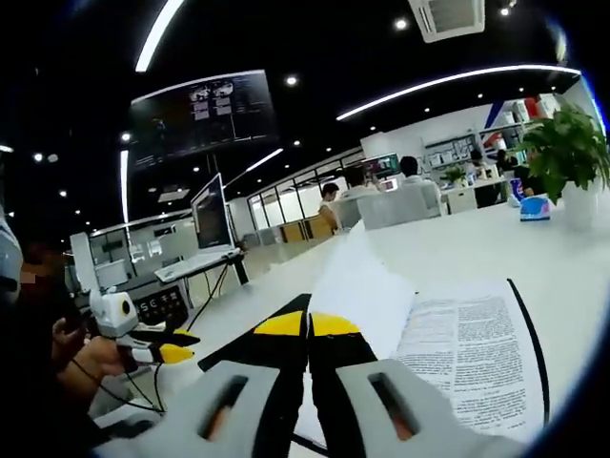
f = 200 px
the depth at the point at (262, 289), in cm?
62.9 centimeters
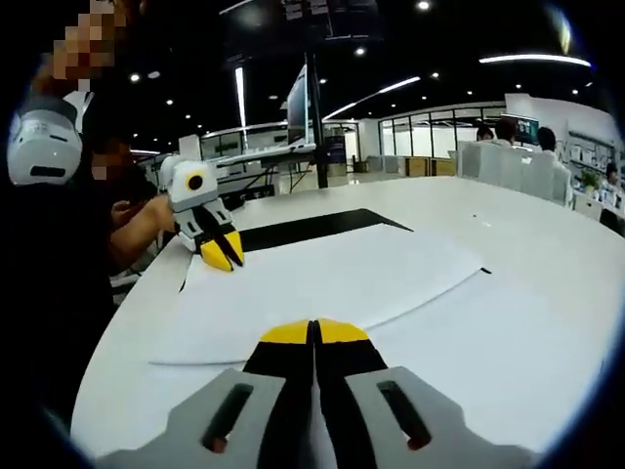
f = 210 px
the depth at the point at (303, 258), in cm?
24.6 centimeters
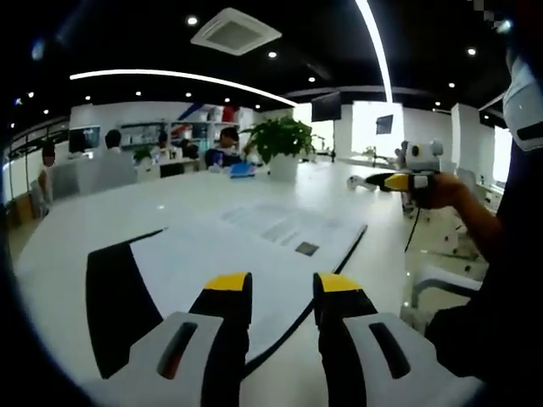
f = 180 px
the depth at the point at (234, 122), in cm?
569.2 centimeters
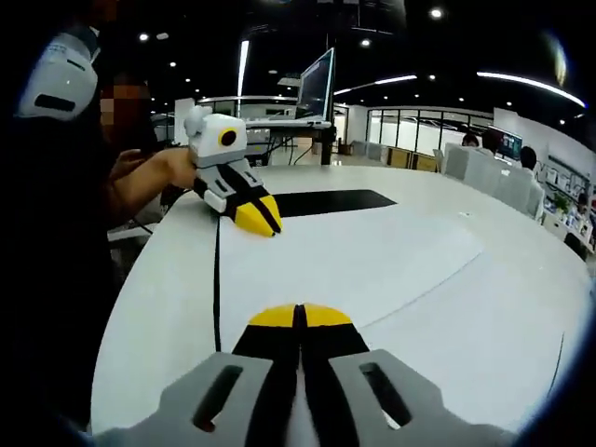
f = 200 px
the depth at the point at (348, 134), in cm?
558.1 centimeters
